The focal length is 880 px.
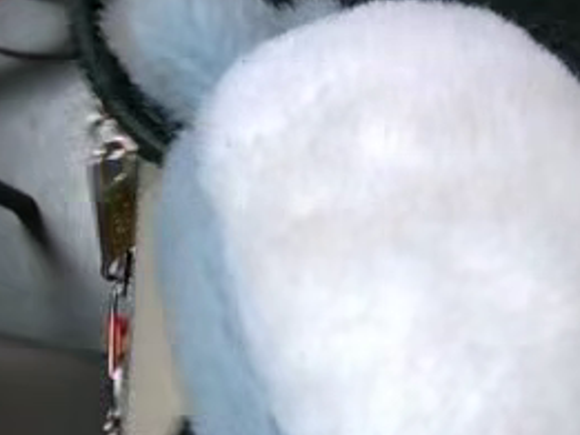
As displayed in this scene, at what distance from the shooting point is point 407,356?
6.1cm

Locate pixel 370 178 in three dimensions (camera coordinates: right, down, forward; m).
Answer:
(0.006, -0.003, 0.067)

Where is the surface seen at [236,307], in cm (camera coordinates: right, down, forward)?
(-0.4, 0.7, 6.6)

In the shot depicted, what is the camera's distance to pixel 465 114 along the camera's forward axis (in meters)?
0.07

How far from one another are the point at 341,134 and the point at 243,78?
0.035 feet

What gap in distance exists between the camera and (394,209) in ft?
0.22

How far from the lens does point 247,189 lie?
0.223 feet

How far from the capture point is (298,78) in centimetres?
7.1

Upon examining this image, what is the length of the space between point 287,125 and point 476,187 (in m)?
0.01

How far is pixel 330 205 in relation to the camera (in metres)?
0.07

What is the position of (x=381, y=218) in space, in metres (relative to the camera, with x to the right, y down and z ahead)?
(0.007, 0.000, 0.066)

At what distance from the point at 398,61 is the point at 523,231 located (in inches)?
0.67

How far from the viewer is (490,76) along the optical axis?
6.9cm

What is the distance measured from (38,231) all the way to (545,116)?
3.152 feet

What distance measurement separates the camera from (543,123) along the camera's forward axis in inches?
2.63

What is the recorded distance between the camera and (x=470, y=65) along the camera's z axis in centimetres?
7.0
